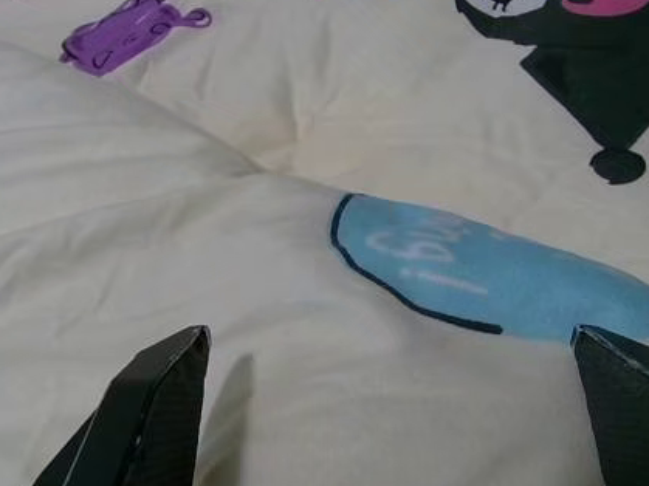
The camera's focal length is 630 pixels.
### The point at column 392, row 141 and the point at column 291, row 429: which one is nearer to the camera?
point at column 291, row 429

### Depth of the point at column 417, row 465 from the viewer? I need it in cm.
10

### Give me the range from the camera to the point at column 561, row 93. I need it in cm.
25

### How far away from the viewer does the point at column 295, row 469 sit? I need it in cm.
10

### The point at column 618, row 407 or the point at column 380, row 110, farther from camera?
point at column 380, row 110

